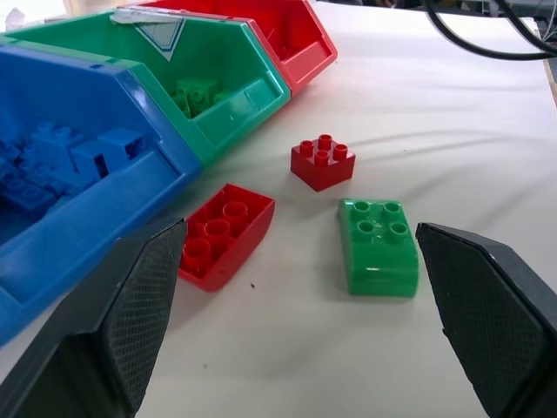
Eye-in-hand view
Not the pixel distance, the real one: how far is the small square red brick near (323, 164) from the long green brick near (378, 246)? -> 7.5 centimetres.
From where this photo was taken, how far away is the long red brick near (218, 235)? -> 17.1 centimetres.
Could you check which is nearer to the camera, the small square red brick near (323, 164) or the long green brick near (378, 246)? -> The long green brick.
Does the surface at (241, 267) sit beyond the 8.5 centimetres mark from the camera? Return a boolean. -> True
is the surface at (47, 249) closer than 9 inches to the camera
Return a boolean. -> True
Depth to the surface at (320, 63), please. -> 33.0 centimetres.
